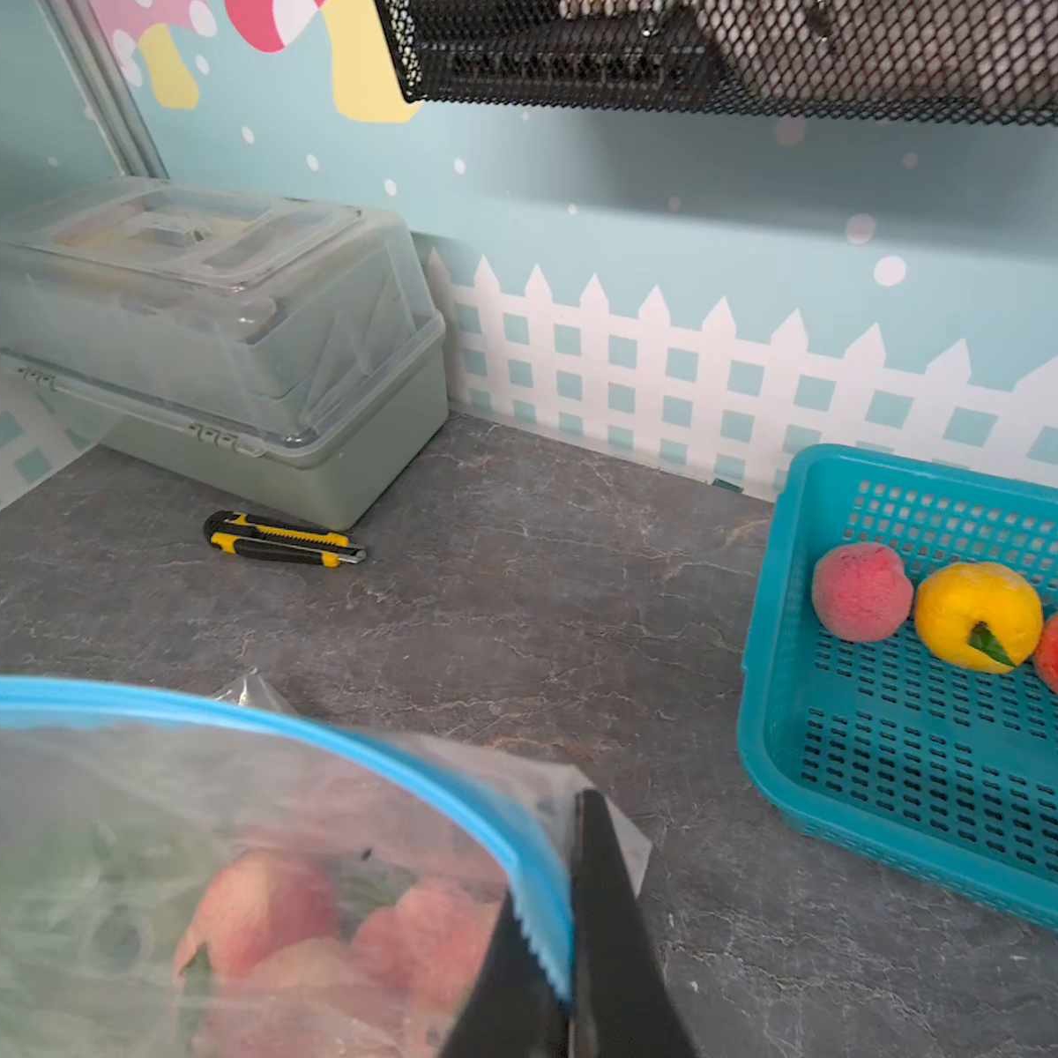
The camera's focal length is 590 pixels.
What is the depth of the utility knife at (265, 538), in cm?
56.9
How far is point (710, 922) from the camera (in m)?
0.34
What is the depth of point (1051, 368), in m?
0.44
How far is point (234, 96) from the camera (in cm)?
60.4
